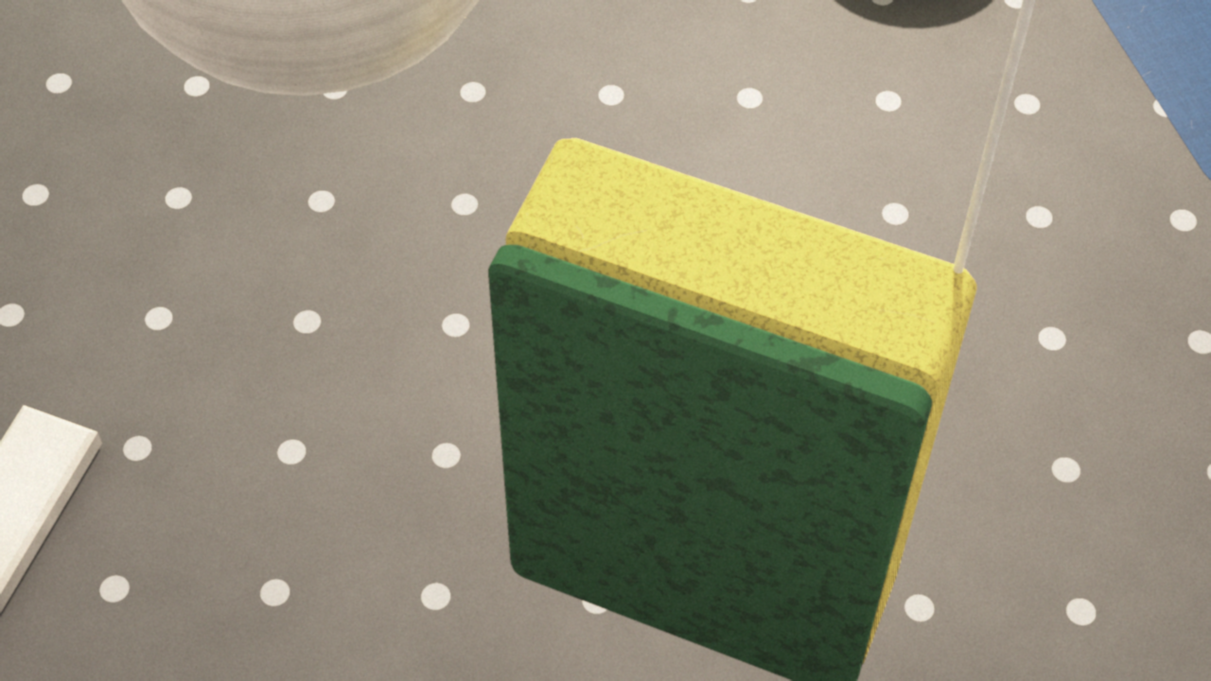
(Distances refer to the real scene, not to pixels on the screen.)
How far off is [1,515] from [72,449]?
0.034 meters

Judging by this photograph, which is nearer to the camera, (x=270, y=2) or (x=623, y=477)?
(x=270, y=2)

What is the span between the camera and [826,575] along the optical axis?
37.8 cm

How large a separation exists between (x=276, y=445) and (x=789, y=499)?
1.373ft

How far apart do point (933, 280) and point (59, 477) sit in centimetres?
46.7

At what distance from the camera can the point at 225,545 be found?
2.393 feet

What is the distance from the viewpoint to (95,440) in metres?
0.742

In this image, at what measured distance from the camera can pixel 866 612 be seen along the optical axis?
0.383 meters

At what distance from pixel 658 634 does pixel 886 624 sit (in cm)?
7.8

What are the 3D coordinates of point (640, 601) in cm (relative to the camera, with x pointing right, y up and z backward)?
(0.7, -5.2, -41.9)

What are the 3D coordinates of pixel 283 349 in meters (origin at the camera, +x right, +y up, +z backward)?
(-0.119, -0.003, -0.772)

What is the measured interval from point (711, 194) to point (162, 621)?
1.390 feet

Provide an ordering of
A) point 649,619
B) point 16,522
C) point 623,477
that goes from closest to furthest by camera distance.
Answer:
point 623,477 → point 649,619 → point 16,522

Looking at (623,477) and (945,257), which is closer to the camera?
(623,477)

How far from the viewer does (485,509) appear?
73.7cm

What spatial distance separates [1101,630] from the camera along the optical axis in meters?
0.714

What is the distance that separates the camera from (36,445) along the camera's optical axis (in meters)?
0.737

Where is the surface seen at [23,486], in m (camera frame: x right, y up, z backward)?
(-0.203, -0.051, -0.728)

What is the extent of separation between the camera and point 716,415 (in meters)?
0.347

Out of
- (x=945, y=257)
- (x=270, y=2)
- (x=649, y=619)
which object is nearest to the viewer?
(x=270, y=2)

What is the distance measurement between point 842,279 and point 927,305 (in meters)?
0.014

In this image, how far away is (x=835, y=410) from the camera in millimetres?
330
